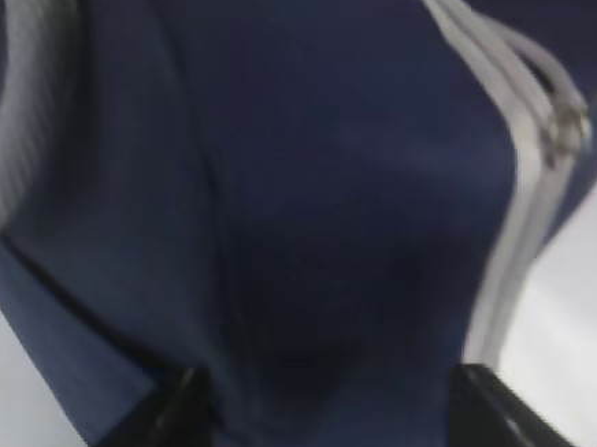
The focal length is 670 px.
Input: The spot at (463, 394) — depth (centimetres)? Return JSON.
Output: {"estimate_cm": 10.6}
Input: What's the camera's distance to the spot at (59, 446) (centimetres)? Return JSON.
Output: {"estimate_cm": 30.2}
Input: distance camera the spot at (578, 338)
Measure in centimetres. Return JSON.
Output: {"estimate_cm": 42.5}
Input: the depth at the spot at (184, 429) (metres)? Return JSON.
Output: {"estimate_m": 0.098}
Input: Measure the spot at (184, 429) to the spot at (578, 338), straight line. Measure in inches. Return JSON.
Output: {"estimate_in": 15.1}
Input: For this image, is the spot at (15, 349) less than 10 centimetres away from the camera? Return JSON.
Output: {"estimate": false}
